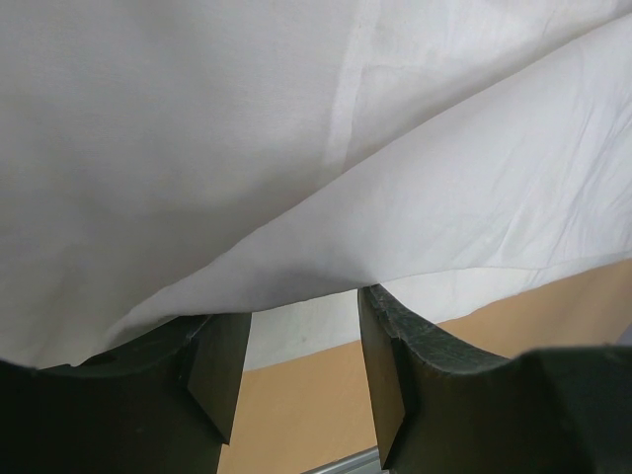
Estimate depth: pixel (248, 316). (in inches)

5.6 in.

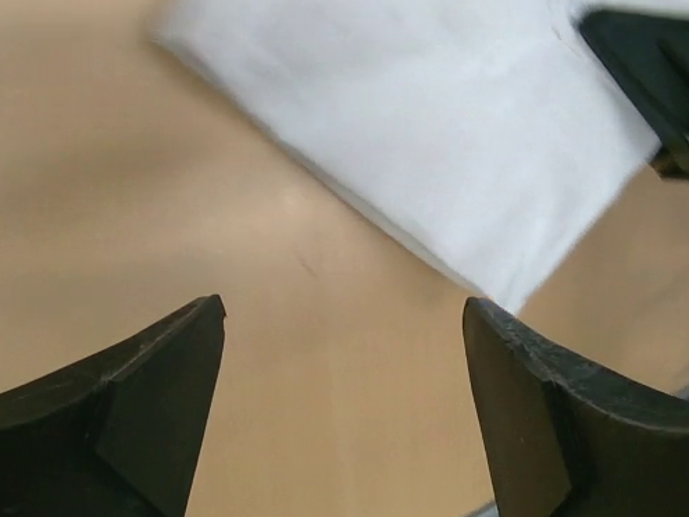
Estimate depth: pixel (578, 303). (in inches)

14.3 in.

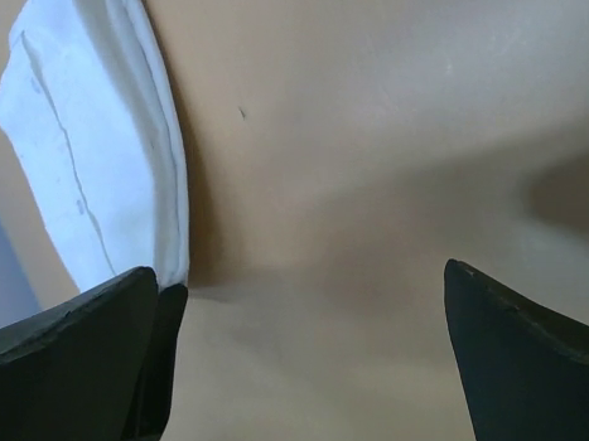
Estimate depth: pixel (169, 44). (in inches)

10.7 in.

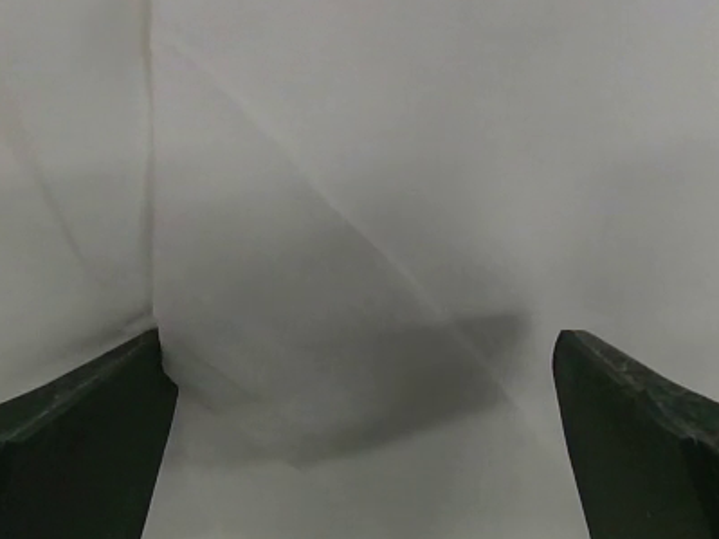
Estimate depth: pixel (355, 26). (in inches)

5.3 in.

